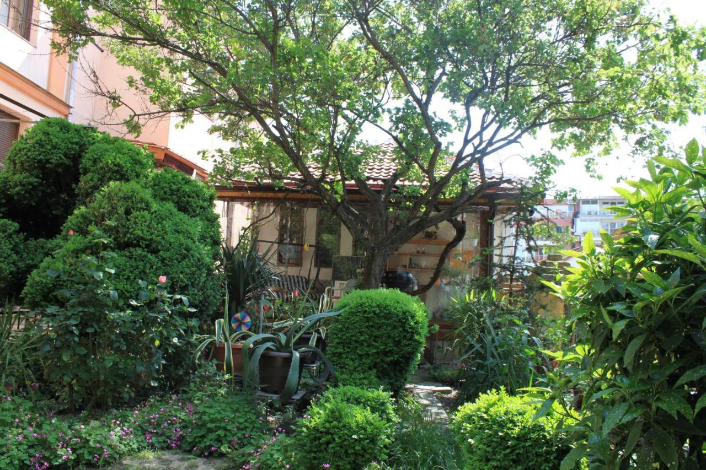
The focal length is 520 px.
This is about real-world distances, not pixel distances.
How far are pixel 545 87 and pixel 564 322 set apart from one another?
18.3 feet

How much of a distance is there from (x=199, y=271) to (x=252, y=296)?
1.44m

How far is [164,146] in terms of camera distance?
36.6ft

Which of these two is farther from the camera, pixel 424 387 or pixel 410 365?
pixel 424 387

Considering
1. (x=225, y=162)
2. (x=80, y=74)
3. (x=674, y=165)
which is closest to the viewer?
(x=674, y=165)

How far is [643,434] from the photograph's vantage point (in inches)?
76.2

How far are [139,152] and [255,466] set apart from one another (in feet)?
12.5

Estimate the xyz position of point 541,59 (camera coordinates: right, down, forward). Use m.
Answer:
(2.35, -2.18, 6.49)

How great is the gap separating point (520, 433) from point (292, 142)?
18.2 feet

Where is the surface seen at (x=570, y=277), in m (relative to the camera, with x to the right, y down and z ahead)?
(0.96, 0.19, 2.30)

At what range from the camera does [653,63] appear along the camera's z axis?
6.48 m

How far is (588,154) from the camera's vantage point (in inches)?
328

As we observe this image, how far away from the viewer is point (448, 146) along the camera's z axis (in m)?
6.70

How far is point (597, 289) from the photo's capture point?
203cm

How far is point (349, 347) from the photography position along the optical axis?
4602 millimetres

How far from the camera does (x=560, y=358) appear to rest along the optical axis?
248 centimetres

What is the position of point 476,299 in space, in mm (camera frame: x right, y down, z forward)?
(1476, 773, 6246)

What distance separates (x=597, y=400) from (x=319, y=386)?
302 centimetres

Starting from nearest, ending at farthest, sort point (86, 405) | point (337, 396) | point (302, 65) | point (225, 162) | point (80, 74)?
point (337, 396)
point (86, 405)
point (302, 65)
point (225, 162)
point (80, 74)

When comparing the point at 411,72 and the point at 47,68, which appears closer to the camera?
the point at 411,72

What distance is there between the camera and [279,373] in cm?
459

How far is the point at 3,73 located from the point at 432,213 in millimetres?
7513

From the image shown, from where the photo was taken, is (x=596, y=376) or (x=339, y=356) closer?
(x=596, y=376)
